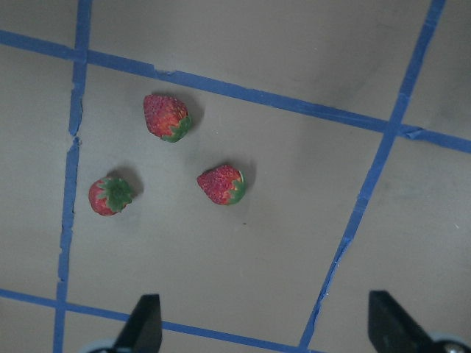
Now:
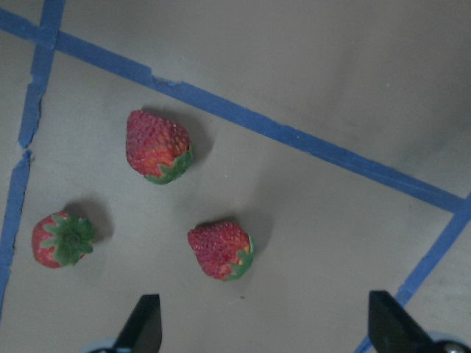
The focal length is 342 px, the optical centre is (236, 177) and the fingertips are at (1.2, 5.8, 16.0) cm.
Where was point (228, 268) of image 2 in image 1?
[228, 194]
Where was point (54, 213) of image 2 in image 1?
[101, 178]
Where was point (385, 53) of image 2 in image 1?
[309, 27]
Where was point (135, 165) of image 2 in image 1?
[153, 130]
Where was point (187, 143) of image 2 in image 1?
[186, 111]
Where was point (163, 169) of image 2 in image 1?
[172, 129]
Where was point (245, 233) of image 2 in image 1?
[237, 170]
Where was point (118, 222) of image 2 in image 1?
[146, 180]
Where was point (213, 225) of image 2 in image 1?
[214, 169]
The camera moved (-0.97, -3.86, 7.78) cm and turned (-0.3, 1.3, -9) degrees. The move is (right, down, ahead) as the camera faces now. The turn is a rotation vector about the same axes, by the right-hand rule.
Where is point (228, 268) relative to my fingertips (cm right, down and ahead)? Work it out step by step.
Same point in image 1: (228, 194)
Lens distortion: small
Corrected for the turn = (228, 194) rotated by (0.3, -1.3, 9) degrees = (218, 190)
Disparity in y = 190 - 268 = -78 px
Pixels from centre = 190 - 177 = 13 px
Depth = (focal length × move down - pixels from centre × move ahead) / disparity = (342 × (-3.86) - 13 × 7.78) / (-78) = (-1320.12 - 101.14) / (-78) = -1421.26 / (-78) = 18.2 cm
Right of the camera = (x - centre x) × depth / focal length = (228 - 236) × 18.2 / 342 = -0.4 cm
Down from the camera = (y - centre y) × depth / focal length = (268 - 177) × 18.2 / 342 = 4.8 cm
Offset = (right, down, depth) - fingertips = (-0.4, 4.8, 18.2) - (1.2, 5.8, 16.0) = (-1.6, -1.0, 2.2) cm
If I closed now, would that point be between the fingertips? no
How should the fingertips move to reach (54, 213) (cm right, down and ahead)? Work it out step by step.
Same point in image 1: (101, 178)
Lens distortion: small
Corrected for the turn = (101, 178) rotated by (0.3, -1.3, 9) degrees = (94, 154)
Disparity in y = 154 - 213 = -59 px
Pixels from centre = 154 - 177 = -23 px
Depth = (focal length × move down - pixels from centre × move ahead) / disparity = (342 × (-3.86) - (-23) × 7.78) / (-59) = (-1320.12 - (-178.94)) / (-59) = -1141.18 / (-59) = 19.3 cm
Right of the camera = (x - centre x) × depth / focal length = (54 - 236) × 19.3 / 342 = -10.3 cm
Down from the camera = (y - centre y) × depth / focal length = (213 - 177) × 19.3 / 342 = 2.0 cm
Offset = (right, down, depth) - fingertips = (-10.3, 2.0, 19.3) - (1.2, 5.8, 16.0) = (-11.5, -3.8, 3.3) cm
If I closed now, would that point be between the fingertips? no
